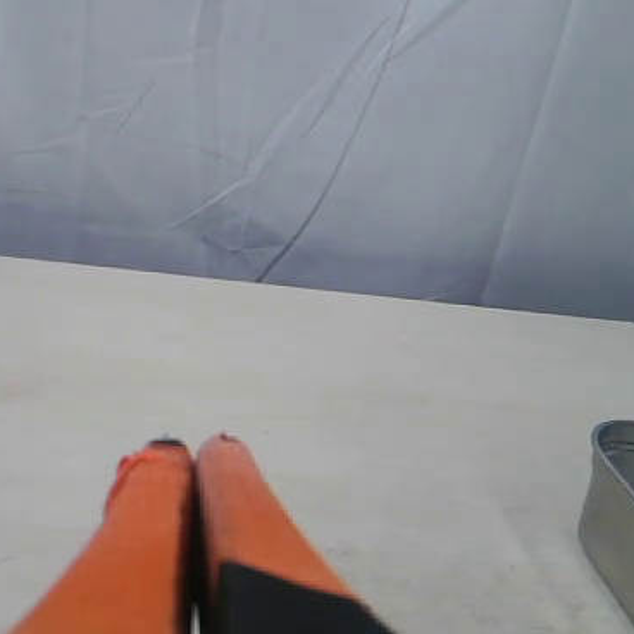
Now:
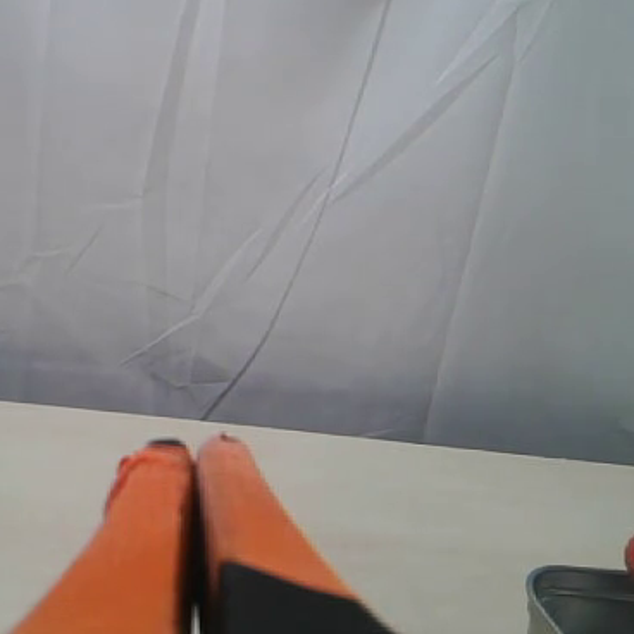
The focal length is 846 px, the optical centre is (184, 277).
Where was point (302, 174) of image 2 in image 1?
[365, 23]
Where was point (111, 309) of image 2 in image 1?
[162, 170]
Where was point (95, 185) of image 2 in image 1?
[145, 38]
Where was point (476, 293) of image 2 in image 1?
[547, 151]
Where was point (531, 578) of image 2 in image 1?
[596, 431]
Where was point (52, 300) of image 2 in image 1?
[102, 161]
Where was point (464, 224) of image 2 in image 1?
[539, 76]
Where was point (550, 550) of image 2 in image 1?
[615, 407]
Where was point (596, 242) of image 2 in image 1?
out of view
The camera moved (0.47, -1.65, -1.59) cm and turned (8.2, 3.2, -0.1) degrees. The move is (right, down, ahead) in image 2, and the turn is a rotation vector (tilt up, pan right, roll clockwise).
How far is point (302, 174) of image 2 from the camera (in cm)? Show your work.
In image 1: (365, 23)
Lens distortion: small
With the camera's turn undone = (365, 23) rotated by (-8.2, -3.2, 0.1) degrees = (312, 153)
Disparity in y = 153 − 174 = -21 px
Pixels from centre = 153 − 277 = -124 px
Depth = (focal length × move down − pixels from centre × move ahead) / disparity = (846 × (-1.65) − (-124) × (-1.59)) / (-21) = (-1395.9 − 197.16) / (-21) = -1593.06 / (-21) = 75.9 cm
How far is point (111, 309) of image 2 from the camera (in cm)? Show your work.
In image 1: (162, 170)
Lens distortion: small
With the camera's turn undone = (162, 170) rotated by (-8.2, -3.2, 0.1) degrees = (115, 291)
Disparity in y = 291 − 309 = -18 px
Pixels from centre = 291 − 277 = 14 px
Depth = (focal length × move down − pixels from centre × move ahead) / disparity = (846 × (-1.65) − 14 × (-1.59)) / (-18) = (-1395.9 − (-22.26)) / (-18) = -1373.64 / (-18) = 76.3 cm
